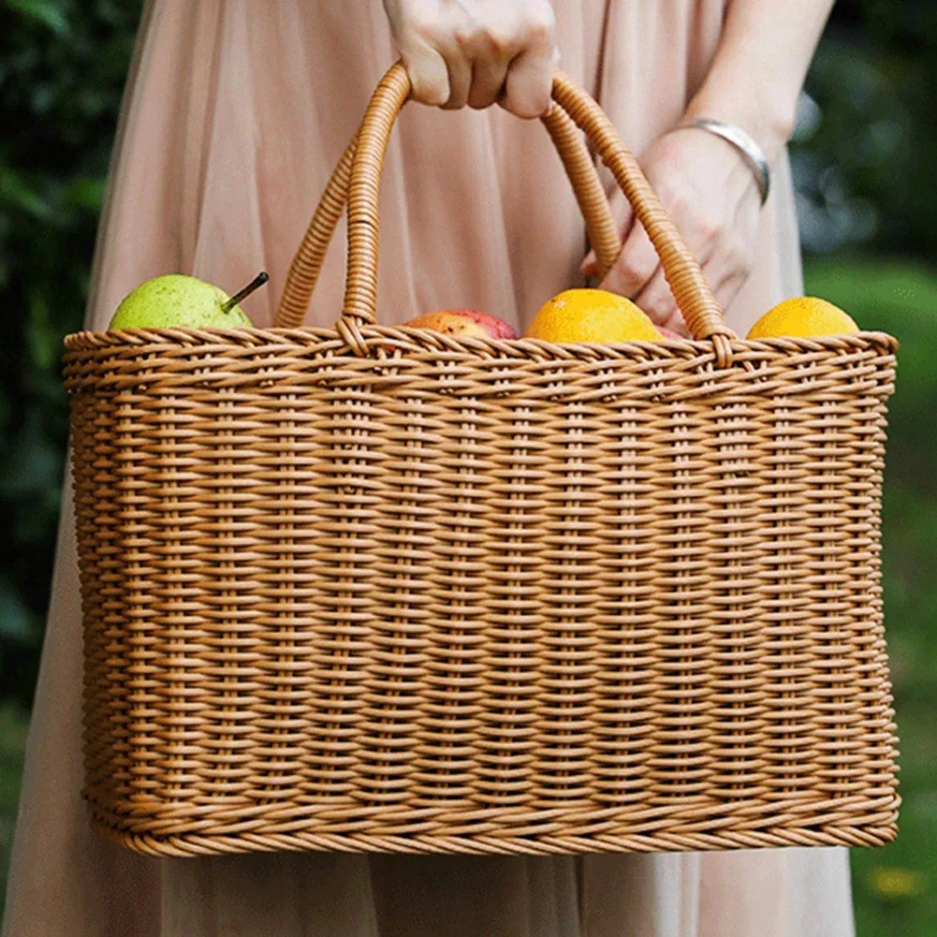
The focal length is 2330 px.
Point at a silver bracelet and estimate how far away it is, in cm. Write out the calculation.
Pixel: (742, 148)
Opposite edges: (704, 117), (770, 190)
Span in the image = sqrt((770 - 704)**2 + (190 - 117)**2) = 98 px
Actual span ~ 5.5 cm
Depth = focal length * actual span / span in the image = 2330 * 5.5 / 98 = 130.8 cm
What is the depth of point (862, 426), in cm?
117.1
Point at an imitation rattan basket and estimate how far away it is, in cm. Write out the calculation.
Pixel: (482, 572)
Opposite edges: (82, 555), (875, 583)
Span in the image = sqrt((875 - 82)**2 + (583 - 555)**2) = 793 px
Actual span ~ 38.4 cm
Depth = focal length * actual span / span in the image = 2330 * 38.4 / 793 = 112.8 cm
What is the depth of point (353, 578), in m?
1.114
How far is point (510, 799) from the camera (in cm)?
112.9
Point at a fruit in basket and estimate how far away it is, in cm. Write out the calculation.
Pixel: (183, 304)
Opposite edges: (117, 308), (265, 282)
Span in the image = sqrt((265 - 117)**2 + (308 - 282)**2) = 150 px
Actual span ~ 7.5 cm
Depth = focal length * actual span / span in the image = 2330 * 7.5 / 150 = 116.5 cm
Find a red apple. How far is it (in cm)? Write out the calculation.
Pixel: (463, 323)
Opposite edges: (404, 322), (516, 329)
Span in the image = sqrt((516 - 404)**2 + (329 - 322)**2) = 112 px
Actual span ~ 5.5 cm
Depth = focal length * actual span / span in the image = 2330 * 5.5 / 112 = 114.4 cm
